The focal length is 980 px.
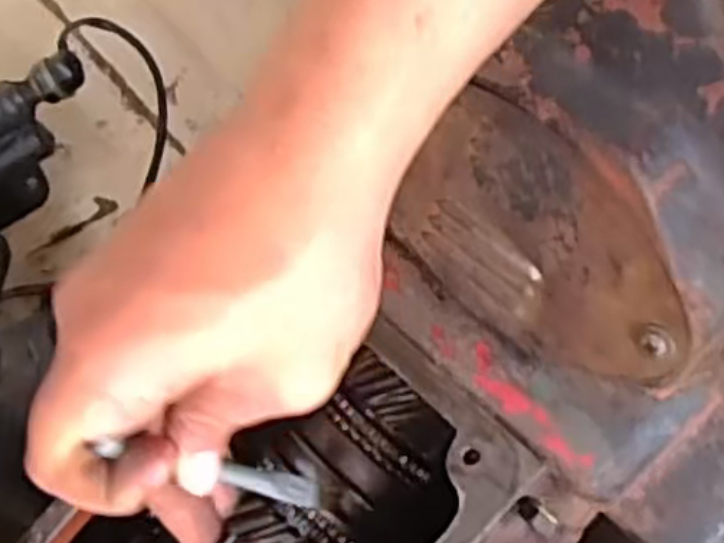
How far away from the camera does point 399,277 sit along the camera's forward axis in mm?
409

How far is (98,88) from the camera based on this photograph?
2.481ft

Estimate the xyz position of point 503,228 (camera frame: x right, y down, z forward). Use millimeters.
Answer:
(52, -16, 365)

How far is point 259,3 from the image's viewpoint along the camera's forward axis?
0.778 m

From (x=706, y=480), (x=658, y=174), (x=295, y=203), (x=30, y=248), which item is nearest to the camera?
(x=295, y=203)

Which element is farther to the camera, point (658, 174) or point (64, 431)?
point (658, 174)

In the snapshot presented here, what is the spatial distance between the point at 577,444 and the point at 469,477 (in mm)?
44

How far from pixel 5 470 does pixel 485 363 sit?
27.0cm

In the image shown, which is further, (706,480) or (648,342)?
(706,480)

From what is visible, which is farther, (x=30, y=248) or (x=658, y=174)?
(x=30, y=248)

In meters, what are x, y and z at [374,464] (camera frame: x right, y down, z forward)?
(0.005, 0.084, 0.427)

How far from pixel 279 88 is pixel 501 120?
105 millimetres

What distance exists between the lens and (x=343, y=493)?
42.0 cm

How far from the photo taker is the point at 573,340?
0.366 meters

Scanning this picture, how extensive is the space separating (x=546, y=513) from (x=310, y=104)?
0.210 metres

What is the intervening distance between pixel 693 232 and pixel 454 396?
4.52 inches

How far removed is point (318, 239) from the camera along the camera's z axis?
0.867 feet

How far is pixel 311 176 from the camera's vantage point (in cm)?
26.2

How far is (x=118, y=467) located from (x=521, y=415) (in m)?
0.172

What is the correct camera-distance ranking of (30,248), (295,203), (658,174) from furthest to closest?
1. (30,248)
2. (658,174)
3. (295,203)

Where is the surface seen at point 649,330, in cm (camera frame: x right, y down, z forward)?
(9.8, 2.0, 34.0)

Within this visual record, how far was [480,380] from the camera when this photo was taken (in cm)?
39.3

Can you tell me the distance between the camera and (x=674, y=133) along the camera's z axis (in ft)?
1.045
